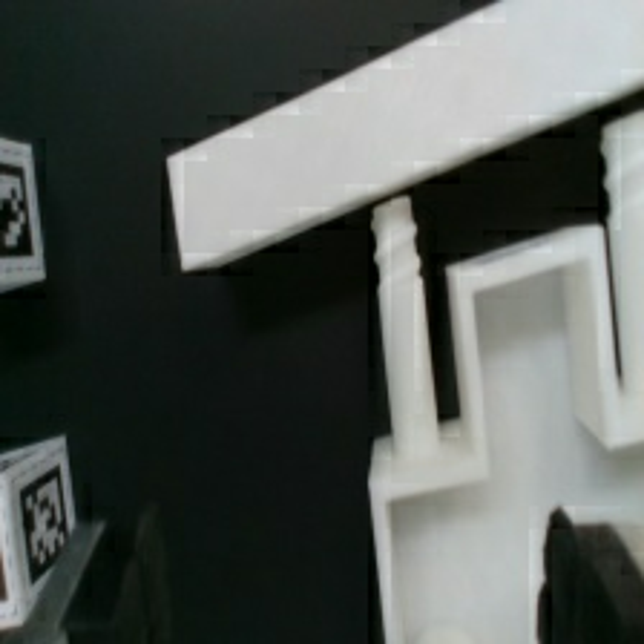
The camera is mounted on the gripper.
How do pixel [530, 182] and pixel [33, 44] compare, which is closer to the camera? Use a full sentence.
Answer:
Depth-wise, of pixel [530, 182] and pixel [33, 44], the nearer is pixel [530, 182].
Could you estimate how far pixel [366, 300] is from the camera? No need to be exact. Use a full sentence.
Answer:
Pixel [366, 300] appears at a camera distance of 162 mm.
Identify whichever of pixel [587, 119] and pixel [125, 375] lies farther from the camera. Use a full sentence.
Answer:
Between pixel [587, 119] and pixel [125, 375], the object deeper in the scene is pixel [125, 375].
Tell me how far into the scene pixel [539, 145] sits, measured from the camera. No need to be exact. Use a full sentence.
Answer:
Looking through the camera, pixel [539, 145] is about 150 mm away.
Check whether the distance from the camera to pixel [136, 360] is below 140 mm. Yes or no?
Answer:
No.
How far is pixel [33, 44] from pixel [587, 119]? No need to be exact. Tell me briefly.
Answer:
Straight-line distance, pixel [33, 44] to pixel [587, 119]: 204 mm.
Based on this photo, what's the distance between pixel [125, 375] and pixel [366, 300]? No need to be exact. Use a full sentence.
Answer:
The actual distance between pixel [125, 375] and pixel [366, 300] is close to 97 mm.
